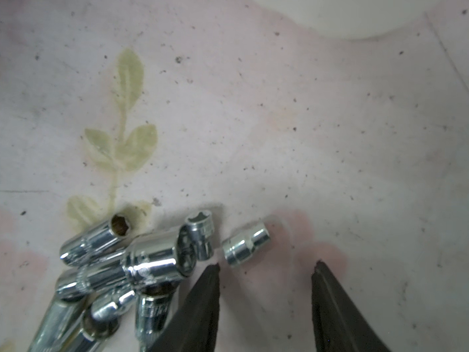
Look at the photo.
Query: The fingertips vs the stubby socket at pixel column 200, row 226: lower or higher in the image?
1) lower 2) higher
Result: 1
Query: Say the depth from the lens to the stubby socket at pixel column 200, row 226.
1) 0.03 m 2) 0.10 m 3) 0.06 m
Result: 2
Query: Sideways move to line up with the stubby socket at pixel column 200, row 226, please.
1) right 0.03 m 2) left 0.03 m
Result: 2
